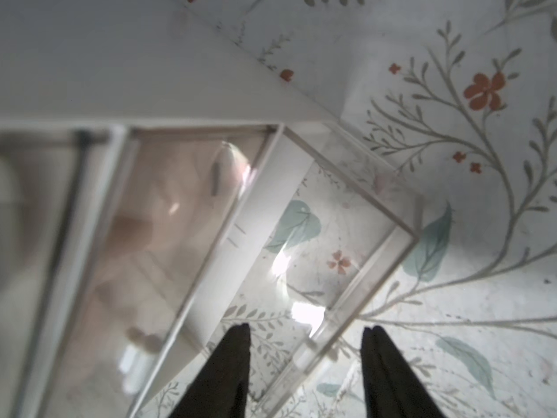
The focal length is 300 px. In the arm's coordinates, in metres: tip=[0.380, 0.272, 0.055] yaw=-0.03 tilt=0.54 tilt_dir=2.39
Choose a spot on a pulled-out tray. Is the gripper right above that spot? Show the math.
Pulled-out tray: at (337, 242)
Where the gripper would land: (351, 278)
Gap right in the image ≈ -0.006 m
Gap up in the image ≈ 0.015 m
Image right, in the arm's axes = (cos(yaw), sin(yaw)) = (cos(-0.03), sin(-0.03)) = (1.000, -0.030)
Image up, in the arm's axes = (-sin(yaw), cos(yaw)) = (0.030, 1.000)
Move = gap right × image right + gap up × image up = -0.006 × (1.000, -0.030) + 0.015 × (0.030, 1.000) = (-0.006, 0.015) m
New position = tip + move = (0.380, 0.272) + (-0.006, 0.015) = (0.374, 0.287) m
Length of the move = √((-0.006)² + 0.015²) = 0.016 m
Lined up (within 0.02 m)? 0.016 < 0.02, so yes
